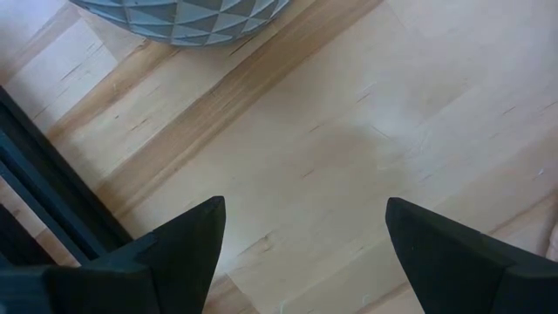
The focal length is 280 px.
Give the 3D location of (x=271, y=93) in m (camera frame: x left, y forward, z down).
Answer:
(0.006, 0.174, -0.041)

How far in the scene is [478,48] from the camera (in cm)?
17.0

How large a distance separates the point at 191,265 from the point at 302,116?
12.0cm

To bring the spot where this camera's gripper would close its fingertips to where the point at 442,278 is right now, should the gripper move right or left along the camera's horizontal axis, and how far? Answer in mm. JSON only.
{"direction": "right", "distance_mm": 33}

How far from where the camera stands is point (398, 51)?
0.171 meters

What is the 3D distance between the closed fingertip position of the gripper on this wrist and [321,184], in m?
0.072

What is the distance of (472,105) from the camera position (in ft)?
0.563

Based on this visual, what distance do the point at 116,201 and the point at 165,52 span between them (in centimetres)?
9.9

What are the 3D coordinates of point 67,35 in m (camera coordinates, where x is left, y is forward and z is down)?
(0.130, 0.169, -0.076)

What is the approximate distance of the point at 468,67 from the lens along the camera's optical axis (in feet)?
0.560

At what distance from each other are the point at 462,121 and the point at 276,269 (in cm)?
15.0

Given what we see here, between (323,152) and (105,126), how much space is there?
137mm

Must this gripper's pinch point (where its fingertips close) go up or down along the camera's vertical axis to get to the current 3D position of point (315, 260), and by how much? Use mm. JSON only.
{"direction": "down", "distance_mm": 45}

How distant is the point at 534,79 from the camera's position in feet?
0.560

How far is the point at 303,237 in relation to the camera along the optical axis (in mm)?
182

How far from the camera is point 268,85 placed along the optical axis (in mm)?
173

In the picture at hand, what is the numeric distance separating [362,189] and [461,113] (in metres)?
0.077

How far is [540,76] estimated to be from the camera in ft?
0.559

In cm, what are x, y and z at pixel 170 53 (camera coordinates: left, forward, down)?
(6.7, 17.1, -6.5)

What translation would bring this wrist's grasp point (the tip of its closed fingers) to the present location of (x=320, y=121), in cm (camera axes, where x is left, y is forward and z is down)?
(-1.4, 6.6, -4.3)

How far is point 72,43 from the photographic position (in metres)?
0.170
